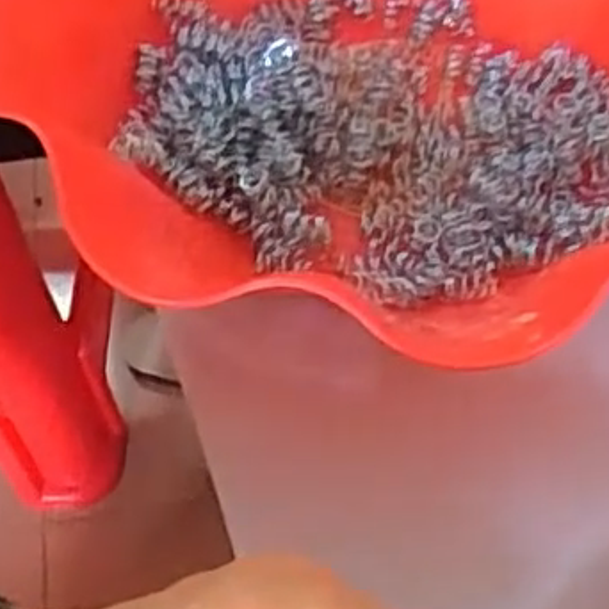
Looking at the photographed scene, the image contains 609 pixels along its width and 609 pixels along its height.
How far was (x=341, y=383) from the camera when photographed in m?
0.298

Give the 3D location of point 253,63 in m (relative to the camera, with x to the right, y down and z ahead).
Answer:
(-0.016, -0.074, 0.335)

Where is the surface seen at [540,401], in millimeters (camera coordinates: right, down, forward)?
(64, 26, 297)

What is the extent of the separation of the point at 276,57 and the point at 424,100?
50 millimetres

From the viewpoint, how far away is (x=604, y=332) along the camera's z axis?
0.997 feet

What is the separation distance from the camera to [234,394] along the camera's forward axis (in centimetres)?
30.1

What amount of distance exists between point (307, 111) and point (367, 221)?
0.136ft

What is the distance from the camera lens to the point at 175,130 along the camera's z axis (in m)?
0.319

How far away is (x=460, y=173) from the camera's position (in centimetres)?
32.4

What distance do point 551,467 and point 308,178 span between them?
0.109m

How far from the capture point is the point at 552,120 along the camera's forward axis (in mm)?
332

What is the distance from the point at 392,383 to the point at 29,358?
0.713 metres

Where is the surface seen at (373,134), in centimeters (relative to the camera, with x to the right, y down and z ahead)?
(2.1, -5.2, 33.0)

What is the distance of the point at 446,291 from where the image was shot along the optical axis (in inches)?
11.79

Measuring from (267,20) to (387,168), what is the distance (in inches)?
2.67

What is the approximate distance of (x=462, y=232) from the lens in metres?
0.312

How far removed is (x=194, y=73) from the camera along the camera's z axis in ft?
1.075
